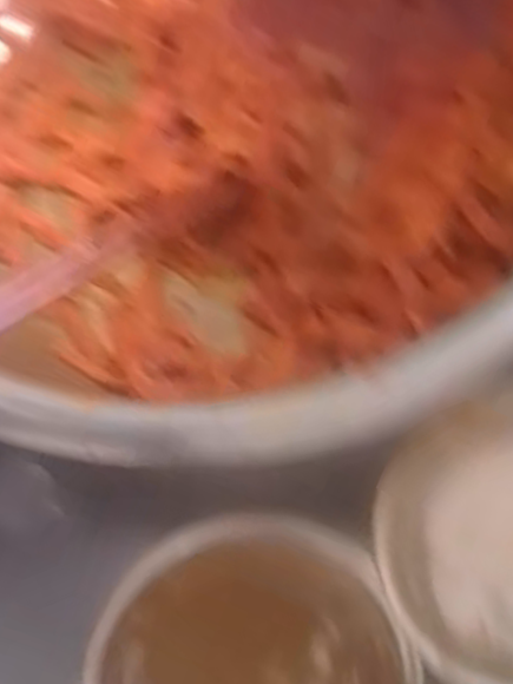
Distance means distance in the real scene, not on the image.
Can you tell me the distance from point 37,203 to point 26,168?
2.6 centimetres

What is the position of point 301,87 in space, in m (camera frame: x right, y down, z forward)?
(0.032, -0.159, 0.629)

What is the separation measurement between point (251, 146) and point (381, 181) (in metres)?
0.088

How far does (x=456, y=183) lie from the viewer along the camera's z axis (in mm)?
584

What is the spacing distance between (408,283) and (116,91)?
29.3 cm

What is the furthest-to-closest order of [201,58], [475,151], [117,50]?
[117,50]
[201,58]
[475,151]

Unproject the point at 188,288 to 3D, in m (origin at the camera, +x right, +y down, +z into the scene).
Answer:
(-0.047, -0.034, 0.669)

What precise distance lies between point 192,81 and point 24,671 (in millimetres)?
437

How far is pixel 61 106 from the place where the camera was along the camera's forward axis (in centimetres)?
74.6

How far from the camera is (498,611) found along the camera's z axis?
535mm

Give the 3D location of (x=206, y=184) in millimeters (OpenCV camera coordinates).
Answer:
(-30, -100, 641)

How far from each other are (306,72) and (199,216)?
0.377 ft

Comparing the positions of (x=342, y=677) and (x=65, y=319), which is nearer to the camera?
(x=342, y=677)

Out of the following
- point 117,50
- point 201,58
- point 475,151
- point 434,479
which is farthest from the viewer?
point 117,50

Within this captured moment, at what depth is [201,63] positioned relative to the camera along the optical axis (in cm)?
65.1

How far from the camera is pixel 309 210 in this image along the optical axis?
0.610 metres

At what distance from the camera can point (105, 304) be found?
66.8 centimetres

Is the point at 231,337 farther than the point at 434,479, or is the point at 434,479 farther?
the point at 231,337

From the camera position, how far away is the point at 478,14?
2.052 feet

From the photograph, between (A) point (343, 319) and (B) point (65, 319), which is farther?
(B) point (65, 319)

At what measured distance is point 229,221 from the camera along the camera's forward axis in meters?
0.646

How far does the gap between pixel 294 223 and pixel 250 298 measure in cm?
6.5

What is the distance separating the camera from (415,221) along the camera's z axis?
58.4 centimetres
